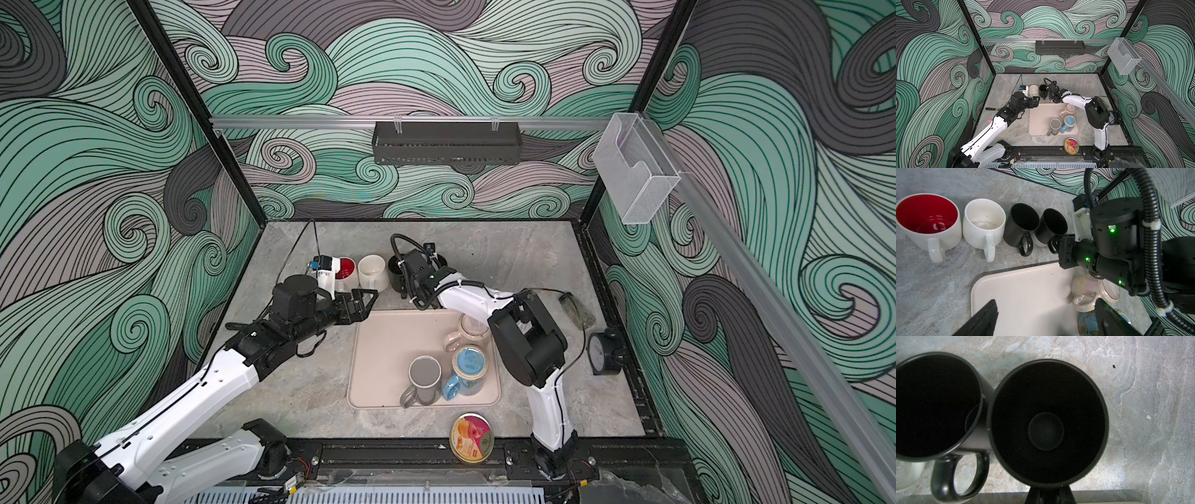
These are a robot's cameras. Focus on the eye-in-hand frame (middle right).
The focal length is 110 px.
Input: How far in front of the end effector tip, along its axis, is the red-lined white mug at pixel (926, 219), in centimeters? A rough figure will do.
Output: 17 cm
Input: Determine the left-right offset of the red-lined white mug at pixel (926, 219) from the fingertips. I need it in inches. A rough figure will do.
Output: left by 10 in
